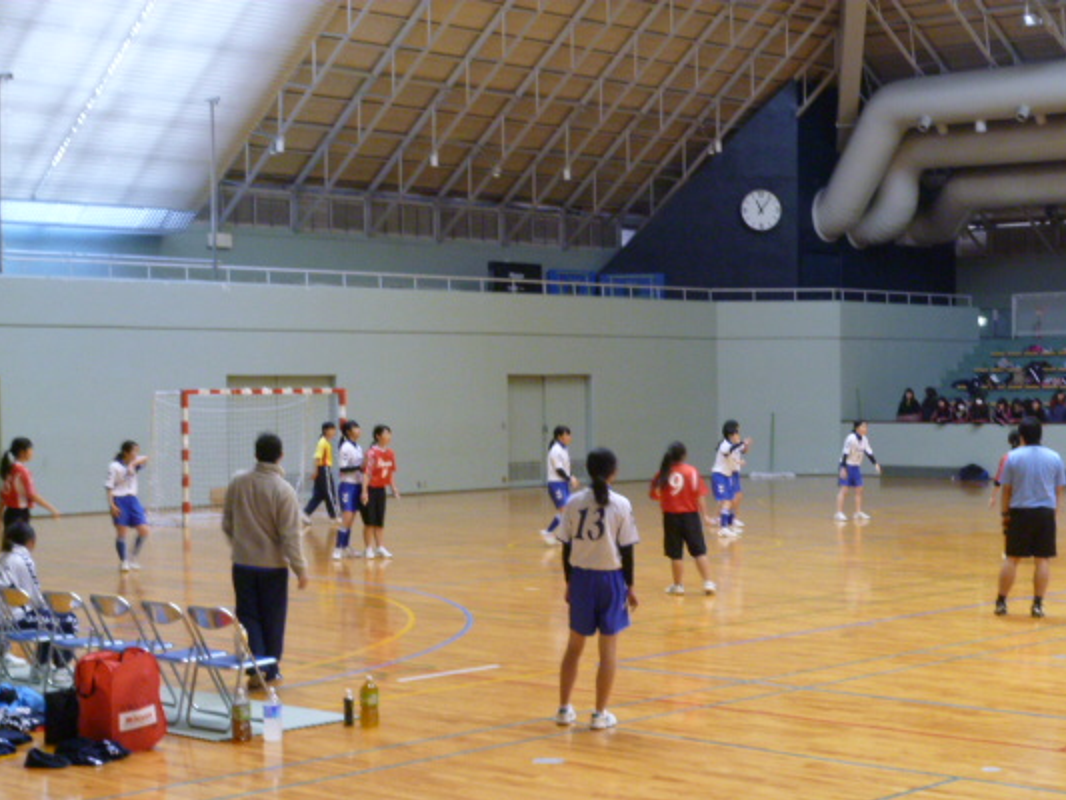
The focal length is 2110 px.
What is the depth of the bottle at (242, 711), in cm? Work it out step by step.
Edge pixels: (240, 687), (242, 742)
Physical span ≈ 32.2 cm
Apparent span = √((242 - 240)² + (742 - 687)²) = 55 px
Distance from the camera = focal length · physical span / apparent span = 2110 · 32.2 / 55 = 1235.3 cm
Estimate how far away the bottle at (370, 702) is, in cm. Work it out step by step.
Edge pixels: (368, 676), (369, 729)
Physical span ≈ 32.2 cm
Apparent span = √((369 - 368)² + (729 - 676)²) = 53 px
Distance from the camera = focal length · physical span / apparent span = 2110 · 32.2 / 53 = 1281.9 cm
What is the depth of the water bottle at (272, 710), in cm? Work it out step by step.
Edge pixels: (271, 685), (273, 742)
Physical span ≈ 33.8 cm
Apparent span = √((273 - 271)² + (742 - 685)²) = 57 px
Distance from the camera = focal length · physical span / apparent span = 2110 · 33.8 / 57 = 1251.2 cm
